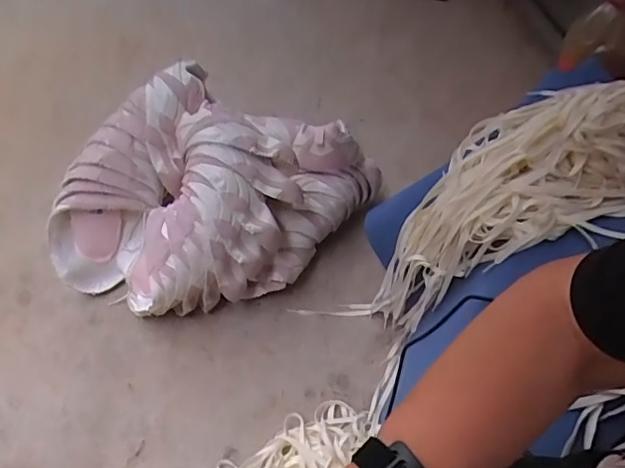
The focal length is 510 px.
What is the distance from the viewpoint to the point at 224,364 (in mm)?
858

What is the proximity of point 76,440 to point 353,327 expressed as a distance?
1.559 feet

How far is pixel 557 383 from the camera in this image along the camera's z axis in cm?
30.3

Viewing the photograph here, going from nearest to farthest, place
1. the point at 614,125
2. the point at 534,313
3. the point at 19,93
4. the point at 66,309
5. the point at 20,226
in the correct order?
the point at 534,313
the point at 614,125
the point at 66,309
the point at 20,226
the point at 19,93

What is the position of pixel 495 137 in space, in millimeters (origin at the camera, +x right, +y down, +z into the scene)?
(269, -142, 749)

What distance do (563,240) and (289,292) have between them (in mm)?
488

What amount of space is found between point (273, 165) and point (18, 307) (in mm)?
536

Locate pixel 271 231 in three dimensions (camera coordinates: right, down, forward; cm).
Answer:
(-6.7, -0.4, 84.0)

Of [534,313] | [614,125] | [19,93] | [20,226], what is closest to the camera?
[534,313]

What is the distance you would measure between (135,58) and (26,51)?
0.306 metres

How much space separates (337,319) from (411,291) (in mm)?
155

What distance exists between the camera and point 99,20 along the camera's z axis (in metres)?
1.560

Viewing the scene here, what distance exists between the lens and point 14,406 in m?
0.809

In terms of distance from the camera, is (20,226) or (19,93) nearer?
(20,226)

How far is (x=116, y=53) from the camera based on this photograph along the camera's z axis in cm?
158.8

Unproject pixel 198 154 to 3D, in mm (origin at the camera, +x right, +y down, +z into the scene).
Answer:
(-190, -133, 849)

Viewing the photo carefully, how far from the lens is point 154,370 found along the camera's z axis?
84.0cm

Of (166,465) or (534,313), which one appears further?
(166,465)

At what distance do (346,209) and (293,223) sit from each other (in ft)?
0.484

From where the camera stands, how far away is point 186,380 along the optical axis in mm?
837

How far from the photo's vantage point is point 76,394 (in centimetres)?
82.0

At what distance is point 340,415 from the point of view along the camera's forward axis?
30.53 inches

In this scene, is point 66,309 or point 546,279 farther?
point 66,309
